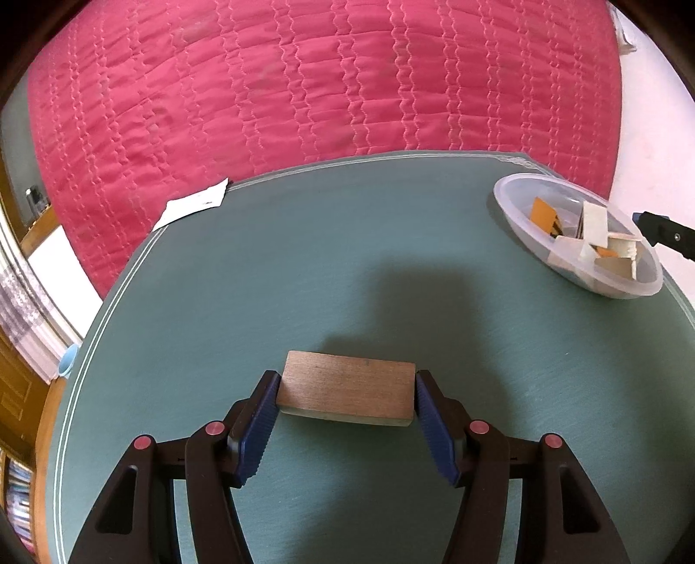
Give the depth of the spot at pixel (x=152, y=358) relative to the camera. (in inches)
Around 7.0 inches.
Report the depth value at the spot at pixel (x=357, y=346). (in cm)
Depth: 16.7 centimeters.
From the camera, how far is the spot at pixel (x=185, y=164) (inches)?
Depth: 15.8 inches.
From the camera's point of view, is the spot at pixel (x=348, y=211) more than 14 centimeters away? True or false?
true
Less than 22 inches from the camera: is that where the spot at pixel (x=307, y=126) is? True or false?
true
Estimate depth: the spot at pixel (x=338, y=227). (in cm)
Roughly 26.9 centimeters from the viewpoint.
